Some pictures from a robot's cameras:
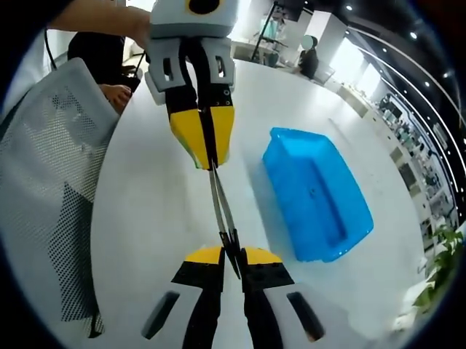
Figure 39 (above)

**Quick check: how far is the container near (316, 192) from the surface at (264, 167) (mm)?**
93

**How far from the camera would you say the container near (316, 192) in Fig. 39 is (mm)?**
212

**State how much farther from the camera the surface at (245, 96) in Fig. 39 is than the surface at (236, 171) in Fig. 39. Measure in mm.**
133

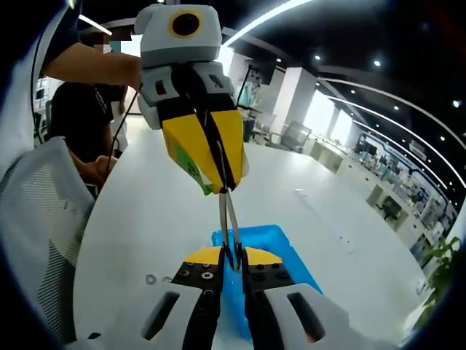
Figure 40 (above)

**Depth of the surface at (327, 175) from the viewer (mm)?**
845

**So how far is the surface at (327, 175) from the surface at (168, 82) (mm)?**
986

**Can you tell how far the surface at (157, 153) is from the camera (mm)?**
470

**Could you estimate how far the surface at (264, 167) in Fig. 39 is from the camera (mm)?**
215

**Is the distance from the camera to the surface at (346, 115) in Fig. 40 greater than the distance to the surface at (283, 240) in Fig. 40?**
yes

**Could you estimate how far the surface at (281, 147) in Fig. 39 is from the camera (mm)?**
170

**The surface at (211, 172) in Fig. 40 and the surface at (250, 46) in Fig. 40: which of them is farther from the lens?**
surface at (250, 46) in Fig. 40

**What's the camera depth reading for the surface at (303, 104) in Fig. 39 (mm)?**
417

